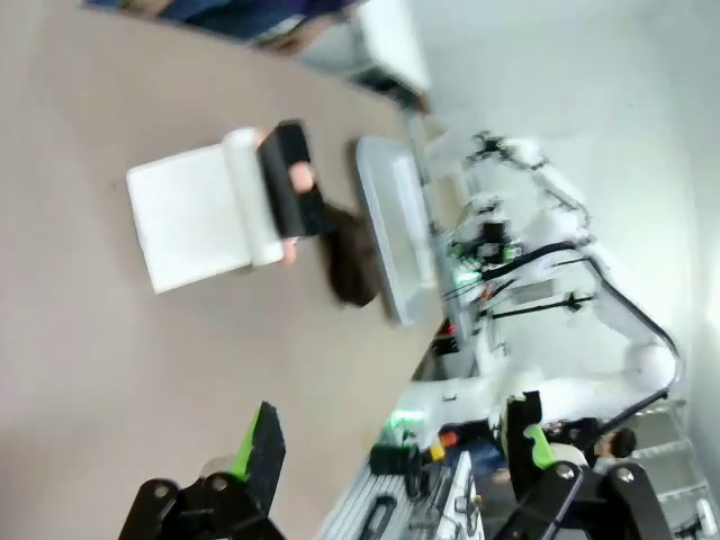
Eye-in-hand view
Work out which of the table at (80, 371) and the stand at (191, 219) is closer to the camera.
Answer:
the table
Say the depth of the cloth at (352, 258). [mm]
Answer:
about 560 mm
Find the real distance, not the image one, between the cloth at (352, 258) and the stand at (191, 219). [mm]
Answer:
about 281 mm
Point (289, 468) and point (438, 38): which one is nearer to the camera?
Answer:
point (289, 468)
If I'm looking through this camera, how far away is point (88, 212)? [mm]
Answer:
about 257 mm
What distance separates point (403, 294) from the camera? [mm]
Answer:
about 839 mm
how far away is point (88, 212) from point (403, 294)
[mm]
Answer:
about 658 mm
